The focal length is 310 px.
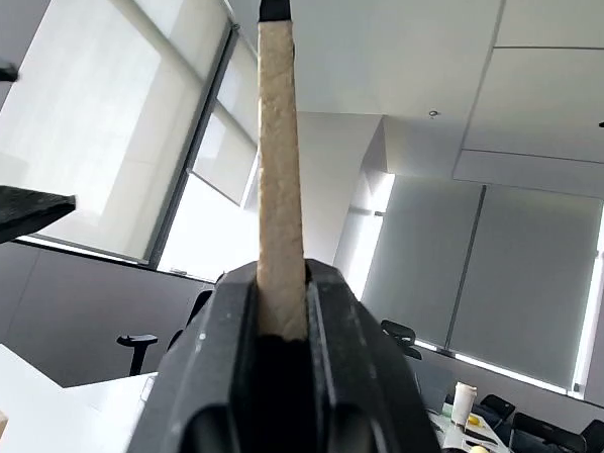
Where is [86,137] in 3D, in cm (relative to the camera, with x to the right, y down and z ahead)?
(-106.7, -44.1, 152.0)

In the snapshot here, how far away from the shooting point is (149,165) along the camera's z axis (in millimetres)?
1882

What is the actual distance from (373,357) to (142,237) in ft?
7.011

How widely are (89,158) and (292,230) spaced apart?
72.93 inches

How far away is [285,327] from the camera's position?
68 millimetres

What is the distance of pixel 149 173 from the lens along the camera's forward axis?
189.3cm

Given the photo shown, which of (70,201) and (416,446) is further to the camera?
(70,201)

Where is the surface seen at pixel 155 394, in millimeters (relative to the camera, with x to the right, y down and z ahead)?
(-26, 29, 51)

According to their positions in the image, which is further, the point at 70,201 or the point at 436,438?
the point at 70,201

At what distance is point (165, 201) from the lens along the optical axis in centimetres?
204.0

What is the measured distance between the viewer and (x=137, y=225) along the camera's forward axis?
1.883m

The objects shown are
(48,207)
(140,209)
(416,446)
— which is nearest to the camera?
(416,446)

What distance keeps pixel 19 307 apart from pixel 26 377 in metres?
0.865

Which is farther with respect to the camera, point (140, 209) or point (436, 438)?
point (140, 209)

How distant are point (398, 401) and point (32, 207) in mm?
197

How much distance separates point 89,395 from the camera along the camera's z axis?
648mm

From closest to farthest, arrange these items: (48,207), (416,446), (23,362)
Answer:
(416,446) → (48,207) → (23,362)

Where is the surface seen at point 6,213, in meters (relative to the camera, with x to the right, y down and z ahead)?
(-0.151, -0.007, 0.151)

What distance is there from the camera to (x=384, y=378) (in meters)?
0.055

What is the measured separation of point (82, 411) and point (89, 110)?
4.739 feet

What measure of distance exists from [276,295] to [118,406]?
0.802m

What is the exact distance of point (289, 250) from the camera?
0.076 meters

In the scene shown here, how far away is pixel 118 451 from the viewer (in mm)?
505
